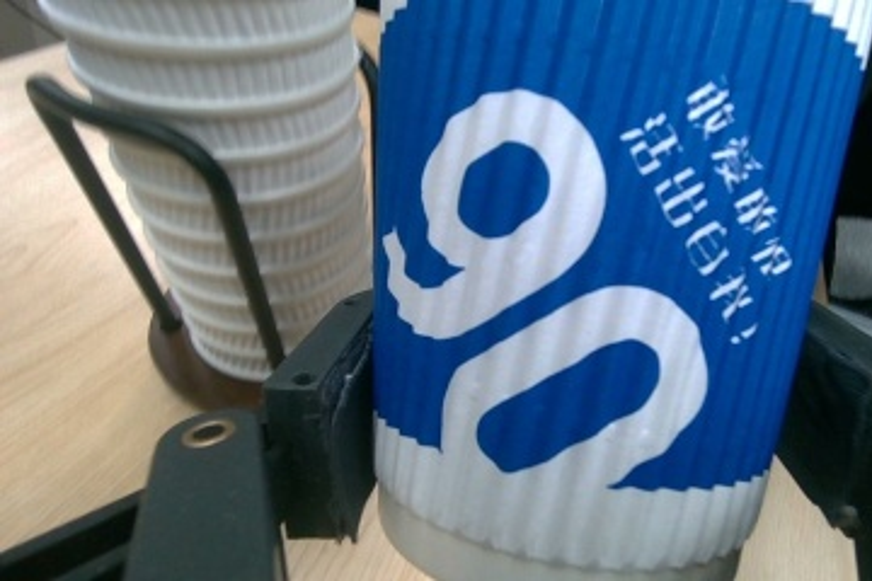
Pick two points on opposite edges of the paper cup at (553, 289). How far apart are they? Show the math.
Real span ≈ 5.3 cm
Edge pixels: (376, 289), (810, 289)
Span in pixels = 810 - 376 = 434 px
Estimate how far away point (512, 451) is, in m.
0.061
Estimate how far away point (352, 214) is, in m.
0.193
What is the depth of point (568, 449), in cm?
6.0
